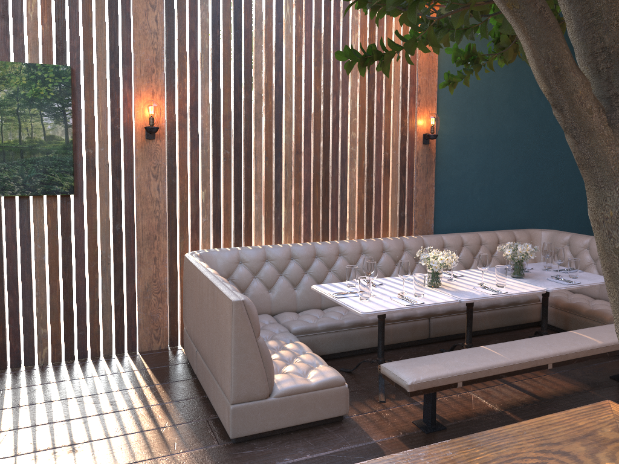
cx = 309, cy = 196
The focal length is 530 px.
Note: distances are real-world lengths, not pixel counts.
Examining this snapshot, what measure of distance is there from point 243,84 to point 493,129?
2891 millimetres

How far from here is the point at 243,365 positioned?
3.05 meters

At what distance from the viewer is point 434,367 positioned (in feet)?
10.6

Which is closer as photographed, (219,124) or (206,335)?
(206,335)

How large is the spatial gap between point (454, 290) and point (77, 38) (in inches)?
137

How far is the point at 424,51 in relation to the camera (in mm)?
855

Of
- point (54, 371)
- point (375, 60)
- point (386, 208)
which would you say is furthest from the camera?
point (386, 208)

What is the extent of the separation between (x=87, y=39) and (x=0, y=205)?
1.44 m

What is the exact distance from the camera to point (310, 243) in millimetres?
4937

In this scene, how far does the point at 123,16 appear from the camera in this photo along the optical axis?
4.28 metres

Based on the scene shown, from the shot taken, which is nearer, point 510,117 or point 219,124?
point 219,124

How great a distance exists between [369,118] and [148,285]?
8.44 ft

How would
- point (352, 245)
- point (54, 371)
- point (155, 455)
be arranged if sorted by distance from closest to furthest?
point (155, 455) → point (54, 371) → point (352, 245)

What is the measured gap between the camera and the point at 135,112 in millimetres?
4365

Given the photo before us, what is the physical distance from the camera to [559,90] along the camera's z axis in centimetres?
36

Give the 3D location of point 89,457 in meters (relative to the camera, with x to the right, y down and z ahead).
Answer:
(-1.21, 1.44, 2.95)

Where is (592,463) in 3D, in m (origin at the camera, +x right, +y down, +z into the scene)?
(0.63, 0.59, 1.19)

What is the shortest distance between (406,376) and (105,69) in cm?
321

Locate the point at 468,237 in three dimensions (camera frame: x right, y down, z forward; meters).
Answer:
(1.67, 0.44, 5.60)

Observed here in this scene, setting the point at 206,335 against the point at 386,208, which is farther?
the point at 386,208

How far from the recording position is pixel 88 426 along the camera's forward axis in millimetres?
3289

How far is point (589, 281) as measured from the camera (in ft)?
14.1

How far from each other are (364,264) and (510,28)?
131 inches
